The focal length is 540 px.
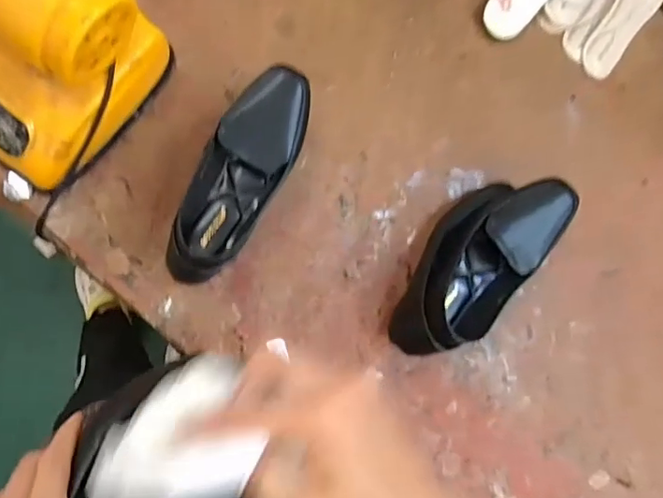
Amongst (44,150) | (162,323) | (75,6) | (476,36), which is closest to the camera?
(75,6)

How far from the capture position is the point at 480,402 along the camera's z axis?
0.671 metres

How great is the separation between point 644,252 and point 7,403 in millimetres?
1263

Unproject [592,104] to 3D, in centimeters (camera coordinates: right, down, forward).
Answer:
(32.1, -18.0, 74.2)

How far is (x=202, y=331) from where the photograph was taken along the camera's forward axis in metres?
0.585

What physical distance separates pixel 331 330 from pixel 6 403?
94.6 centimetres

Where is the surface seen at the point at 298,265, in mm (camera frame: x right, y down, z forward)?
(-42, 20, 627)

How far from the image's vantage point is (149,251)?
0.577 meters

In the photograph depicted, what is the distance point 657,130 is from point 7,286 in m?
1.249

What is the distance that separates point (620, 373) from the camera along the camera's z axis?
0.718 m

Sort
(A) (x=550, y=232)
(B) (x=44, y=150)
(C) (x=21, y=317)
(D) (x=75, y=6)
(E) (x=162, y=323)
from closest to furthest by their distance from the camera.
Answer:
(D) (x=75, y=6), (B) (x=44, y=150), (E) (x=162, y=323), (A) (x=550, y=232), (C) (x=21, y=317)

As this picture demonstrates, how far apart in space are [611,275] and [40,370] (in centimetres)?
113.0

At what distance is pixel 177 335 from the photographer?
0.581 meters

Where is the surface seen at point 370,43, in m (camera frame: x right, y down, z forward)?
(0.042, -0.246, 0.672)

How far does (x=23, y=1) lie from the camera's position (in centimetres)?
39.4

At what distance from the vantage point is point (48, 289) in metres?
1.152

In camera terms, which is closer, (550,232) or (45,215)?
(45,215)

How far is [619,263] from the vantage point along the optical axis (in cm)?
74.2

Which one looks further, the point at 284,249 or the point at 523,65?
the point at 523,65

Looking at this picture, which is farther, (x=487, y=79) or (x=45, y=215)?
(x=487, y=79)

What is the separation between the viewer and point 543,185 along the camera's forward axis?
64.2 centimetres

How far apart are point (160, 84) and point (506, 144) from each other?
428mm

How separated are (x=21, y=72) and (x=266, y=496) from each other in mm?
467
